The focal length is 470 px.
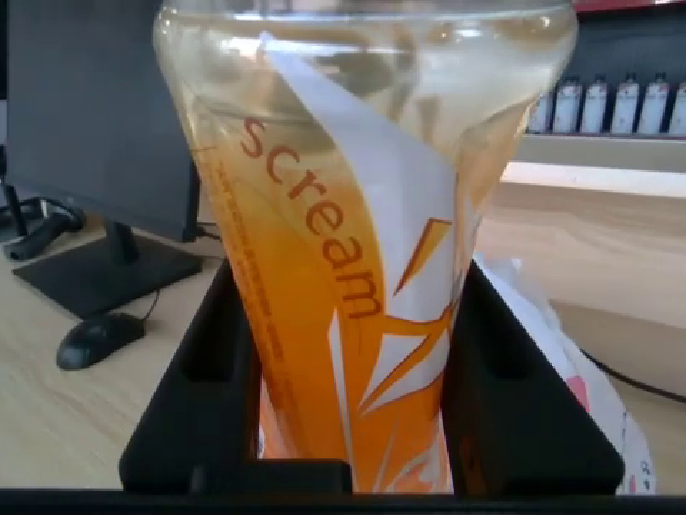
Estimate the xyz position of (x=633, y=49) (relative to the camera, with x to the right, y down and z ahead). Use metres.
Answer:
(0.961, -0.691, 1.595)

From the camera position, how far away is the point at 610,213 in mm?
460

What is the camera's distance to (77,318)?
511 millimetres

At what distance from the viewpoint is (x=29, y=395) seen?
15.40 inches

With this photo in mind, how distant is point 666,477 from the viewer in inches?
12.60

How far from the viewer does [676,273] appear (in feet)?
1.480

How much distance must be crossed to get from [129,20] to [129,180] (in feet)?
0.548

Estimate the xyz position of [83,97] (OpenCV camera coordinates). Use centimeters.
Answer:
(-31.2, -19.2, 53.3)

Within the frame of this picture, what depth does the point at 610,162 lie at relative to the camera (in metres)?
0.384

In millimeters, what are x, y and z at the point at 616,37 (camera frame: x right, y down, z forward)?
(913, -736, 1606)

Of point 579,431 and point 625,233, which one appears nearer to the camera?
point 579,431

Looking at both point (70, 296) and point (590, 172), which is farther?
point (70, 296)

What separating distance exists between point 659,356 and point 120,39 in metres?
0.621

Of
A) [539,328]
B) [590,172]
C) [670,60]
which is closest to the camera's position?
[539,328]

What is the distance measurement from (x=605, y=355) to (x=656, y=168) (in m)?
0.179

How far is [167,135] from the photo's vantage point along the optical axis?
42.9 centimetres

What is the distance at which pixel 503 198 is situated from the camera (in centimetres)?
50.3

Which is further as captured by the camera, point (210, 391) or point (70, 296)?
point (70, 296)

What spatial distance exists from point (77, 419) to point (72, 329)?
11.7cm

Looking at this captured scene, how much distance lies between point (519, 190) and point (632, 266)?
128 mm

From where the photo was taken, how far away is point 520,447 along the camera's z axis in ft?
0.230

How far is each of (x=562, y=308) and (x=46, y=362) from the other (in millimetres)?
538

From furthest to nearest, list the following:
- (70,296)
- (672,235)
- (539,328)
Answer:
(70,296)
(672,235)
(539,328)
